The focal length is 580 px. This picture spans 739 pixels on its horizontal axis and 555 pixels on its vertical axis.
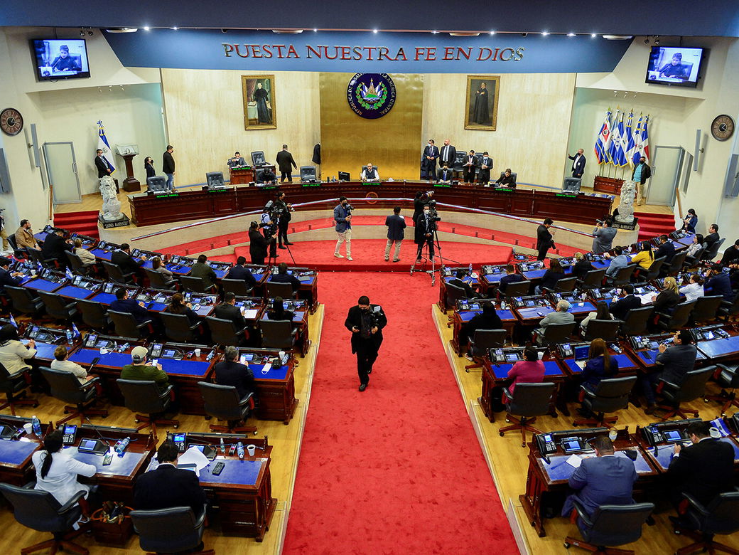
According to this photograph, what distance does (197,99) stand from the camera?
1888 cm

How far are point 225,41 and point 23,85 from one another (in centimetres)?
517

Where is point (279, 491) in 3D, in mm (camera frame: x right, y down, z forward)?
(-1010, 2403, 6584)

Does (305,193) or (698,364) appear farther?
(305,193)

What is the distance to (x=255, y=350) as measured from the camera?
8142 millimetres

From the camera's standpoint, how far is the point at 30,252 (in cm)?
1229

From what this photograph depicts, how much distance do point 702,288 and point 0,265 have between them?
13.0 meters

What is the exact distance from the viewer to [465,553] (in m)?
5.86

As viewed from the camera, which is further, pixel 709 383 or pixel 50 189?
pixel 50 189

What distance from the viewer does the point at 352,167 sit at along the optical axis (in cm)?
2039

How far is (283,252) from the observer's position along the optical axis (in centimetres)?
1507

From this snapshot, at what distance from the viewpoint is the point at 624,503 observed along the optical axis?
5.31 meters

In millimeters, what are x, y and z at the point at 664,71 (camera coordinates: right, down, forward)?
(7840, -5476, 15364)

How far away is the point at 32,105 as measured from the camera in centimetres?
1536

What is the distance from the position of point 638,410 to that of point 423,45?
1176 cm

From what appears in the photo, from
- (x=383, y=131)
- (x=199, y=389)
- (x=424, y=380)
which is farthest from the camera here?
(x=383, y=131)

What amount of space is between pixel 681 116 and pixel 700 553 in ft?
46.8

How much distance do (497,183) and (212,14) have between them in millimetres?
9122

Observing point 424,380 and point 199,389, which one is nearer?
point 199,389

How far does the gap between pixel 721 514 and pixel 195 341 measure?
7.40 m

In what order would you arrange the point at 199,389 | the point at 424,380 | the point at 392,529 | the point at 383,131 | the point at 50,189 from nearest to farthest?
the point at 392,529, the point at 199,389, the point at 424,380, the point at 50,189, the point at 383,131

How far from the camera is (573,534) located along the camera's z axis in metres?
5.79

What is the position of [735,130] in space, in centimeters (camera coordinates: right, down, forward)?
(878, -352, 1382)
